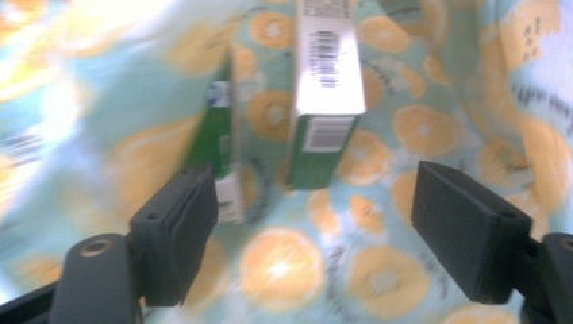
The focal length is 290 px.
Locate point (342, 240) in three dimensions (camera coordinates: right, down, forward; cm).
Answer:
(3.6, 5.1, 19.0)

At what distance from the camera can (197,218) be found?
0.274 ft

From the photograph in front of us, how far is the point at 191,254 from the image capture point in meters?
0.08

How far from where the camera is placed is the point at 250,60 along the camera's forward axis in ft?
0.80

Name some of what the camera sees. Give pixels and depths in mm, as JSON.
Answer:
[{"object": "carton", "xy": [327, 95], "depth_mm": 129}]

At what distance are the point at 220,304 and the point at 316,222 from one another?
7.6cm

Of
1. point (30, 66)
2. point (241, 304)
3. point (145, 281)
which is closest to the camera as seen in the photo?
point (145, 281)

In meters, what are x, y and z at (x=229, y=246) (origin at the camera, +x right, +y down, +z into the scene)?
(-0.036, 0.052, 0.181)

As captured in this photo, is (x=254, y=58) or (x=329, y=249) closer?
(x=329, y=249)

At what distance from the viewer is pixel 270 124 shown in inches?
8.72

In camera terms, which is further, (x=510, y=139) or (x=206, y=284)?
(x=510, y=139)

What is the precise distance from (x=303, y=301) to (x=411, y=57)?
22.4cm

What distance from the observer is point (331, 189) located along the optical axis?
8.03 inches

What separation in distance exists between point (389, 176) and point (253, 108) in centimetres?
11.4

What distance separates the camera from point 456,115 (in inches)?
9.47

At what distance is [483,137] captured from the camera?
23.4cm

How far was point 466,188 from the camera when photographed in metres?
0.08

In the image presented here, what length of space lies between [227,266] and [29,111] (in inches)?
7.19
